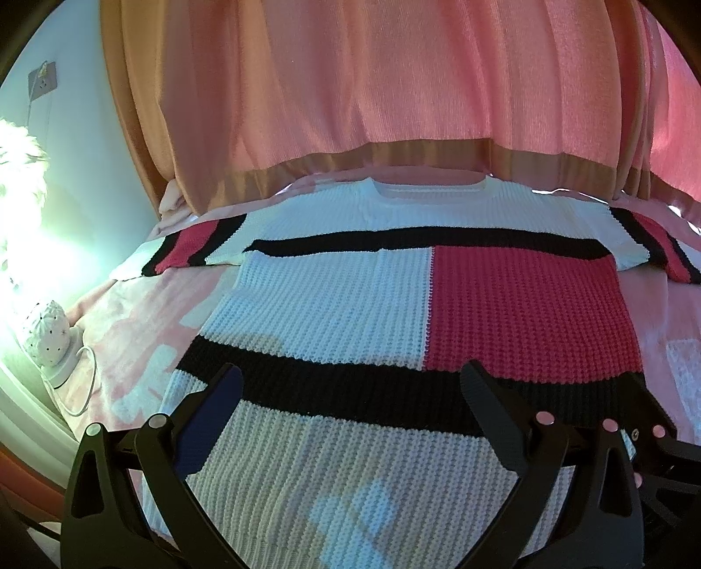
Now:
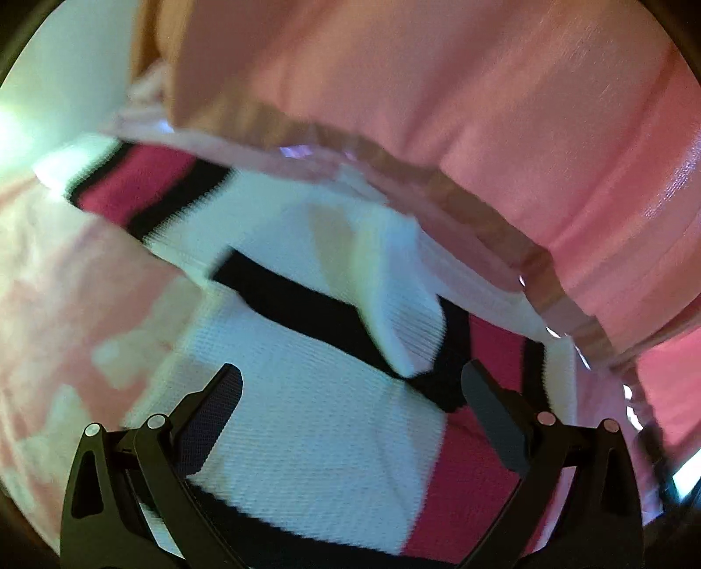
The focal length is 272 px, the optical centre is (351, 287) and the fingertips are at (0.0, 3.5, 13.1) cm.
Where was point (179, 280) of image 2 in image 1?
[229, 268]
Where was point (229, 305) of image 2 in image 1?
[255, 258]
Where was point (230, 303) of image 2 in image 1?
[256, 257]
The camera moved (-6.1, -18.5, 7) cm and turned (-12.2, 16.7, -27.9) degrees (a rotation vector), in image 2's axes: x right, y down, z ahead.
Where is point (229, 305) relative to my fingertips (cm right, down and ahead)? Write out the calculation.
Same point in image 1: (255, 258)
Lens distortion: small
Corrected for the turn = (255, 258) rotated by (12.2, -16.7, 27.9) degrees = (193, 115)
Disparity in y = 115 − 305 = -190 px
Pixels from centre = 115 − 287 = -172 px
Depth = (focal length × move down − pixels from centre × move ahead) / disparity = (272 × (-18.5) − (-172) × 7) / (-190) = (-5032 − (-1204)) / (-190) = -3828 / (-190) = 20.1 cm
Right of the camera ≈ -9.7 cm
Down from the camera ≈ 1.5 cm
Offset = (right, down, depth) − fingertips = (-9.7, 1.5, 20.1) − (0.0, 3.5, 13.1) = (-9.7, -2.0, 7.0) cm
Between the fingers? no
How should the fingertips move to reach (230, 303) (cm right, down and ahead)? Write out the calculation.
Same point in image 1: (256, 257)
Lens distortion: small
Corrected for the turn = (256, 257) rotated by (12.2, -16.7, 27.9) degrees = (195, 114)
Disparity in y = 114 − 303 = -189 px
Pixels from centre = 114 − 287 = -173 px
Depth = (focal length × move down − pixels from centre × move ahead) / disparity = (272 × (-18.5) − (-173) × 7) / (-189) = (-5032 − (-1211)) / (-189) = -3821 / (-189) = 20.2 cm
Right of the camera ≈ -9.7 cm
Down from the camera ≈ 1.4 cm
Offset = (right, down, depth) − fingertips = (-9.7, 1.4, 20.2) − (0.0, 3.5, 13.1) = (-9.7, -2.1, 7.1) cm
Between the fingers? no
